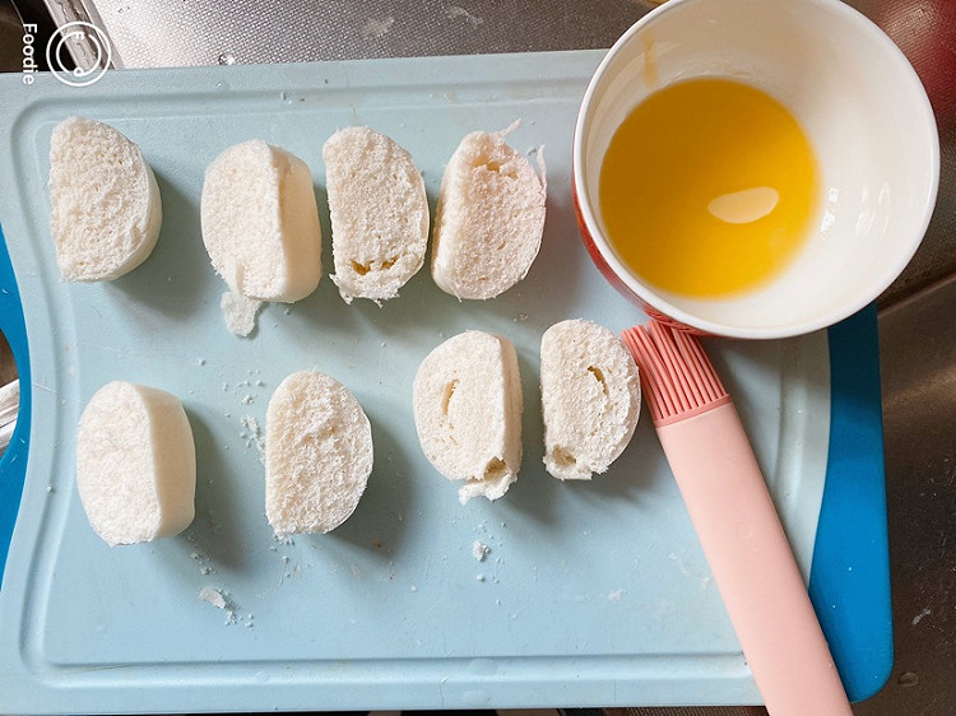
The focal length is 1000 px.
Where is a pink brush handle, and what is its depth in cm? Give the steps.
Position in the image: (752, 563)
Endpoints: (694, 415), (813, 714)
Size in the image = √((813 − 694)² + (714 − 415)²) = 322 px
True size ≈ 11.9 cm
Depth = focal length × true size ÷ size in the image = 1000 × 11.9 ÷ 322 = 37.0 cm
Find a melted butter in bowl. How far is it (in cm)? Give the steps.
Position in the image: (709, 187)
Endpoints: (627, 264), (788, 114)
Size in the image = √((788 − 627)² + (264 − 114)²) = 220 px
True size ≈ 7.9 cm
Depth = focal length × true size ÷ size in the image = 1000 × 7.9 ÷ 220 = 35.9 cm
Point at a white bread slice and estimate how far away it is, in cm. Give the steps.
Position in the image: (374, 213)
Endpoints: (365, 128), (383, 300)
Size in the image = √((383 − 365)² + (300 − 128)²) = 173 px
True size ≈ 6.4 cm
Depth = focal length × true size ÷ size in the image = 1000 × 6.4 ÷ 173 = 37.0 cm
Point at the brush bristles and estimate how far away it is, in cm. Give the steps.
Position in the image: (673, 371)
Endpoints: (637, 326), (702, 409)
Size in the image = √((702 − 637)² + (409 − 326)²) = 105 px
True size ≈ 3.9 cm
Depth = focal length × true size ÷ size in the image = 1000 × 3.9 ÷ 105 = 37.1 cm
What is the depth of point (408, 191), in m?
0.372
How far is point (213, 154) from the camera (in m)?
0.394
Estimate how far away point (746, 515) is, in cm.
37.2
